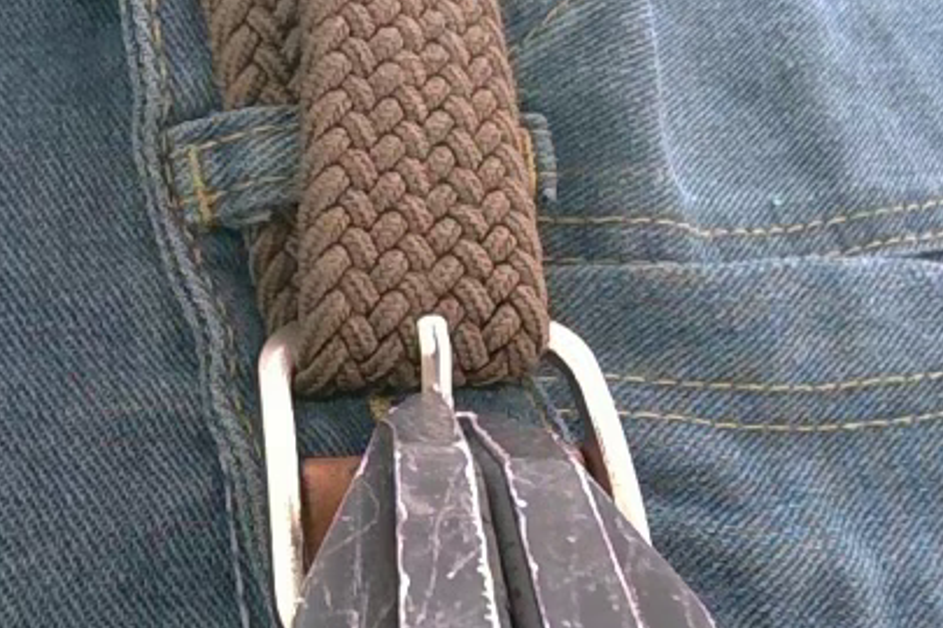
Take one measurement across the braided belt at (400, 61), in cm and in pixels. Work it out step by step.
Physical span ≈ 3.6 cm
Opposite edges: (224, 102), (503, 38)
Span in the image = √((503 − 224)² + (102 − 38)²) = 286 px
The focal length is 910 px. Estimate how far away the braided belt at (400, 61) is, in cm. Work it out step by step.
Depth = focal length × physical span ÷ span in the image = 910 × 3.6 ÷ 286 = 11.5 cm
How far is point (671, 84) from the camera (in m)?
0.15
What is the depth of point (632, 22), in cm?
13.7
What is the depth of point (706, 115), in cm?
15.2
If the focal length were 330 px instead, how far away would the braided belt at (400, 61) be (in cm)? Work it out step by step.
Depth = focal length × physical span ÷ span in the image = 330 × 3.6 ÷ 286 = 4.2 cm
